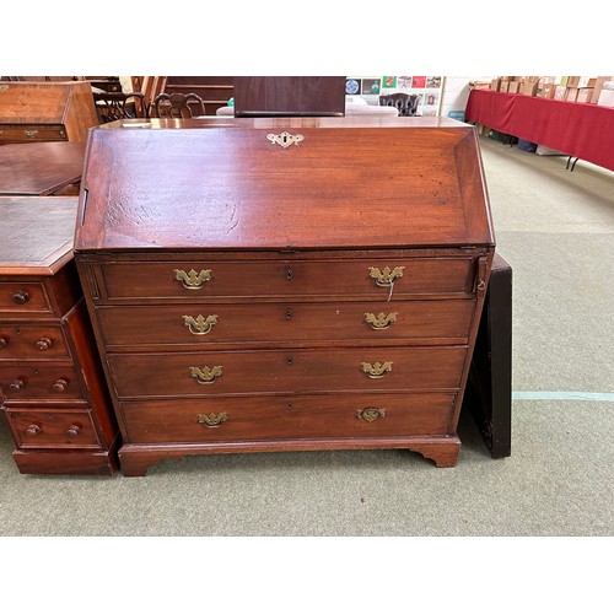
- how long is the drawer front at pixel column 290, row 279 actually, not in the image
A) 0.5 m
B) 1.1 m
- B) 1.1 m
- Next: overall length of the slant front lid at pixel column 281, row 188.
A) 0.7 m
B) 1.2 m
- B) 1.2 m
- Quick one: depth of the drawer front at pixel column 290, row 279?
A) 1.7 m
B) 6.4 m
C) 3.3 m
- A) 1.7 m
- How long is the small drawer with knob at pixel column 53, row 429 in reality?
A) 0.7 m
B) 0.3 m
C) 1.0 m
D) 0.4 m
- B) 0.3 m
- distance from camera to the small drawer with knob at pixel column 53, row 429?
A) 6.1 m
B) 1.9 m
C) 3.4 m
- B) 1.9 m
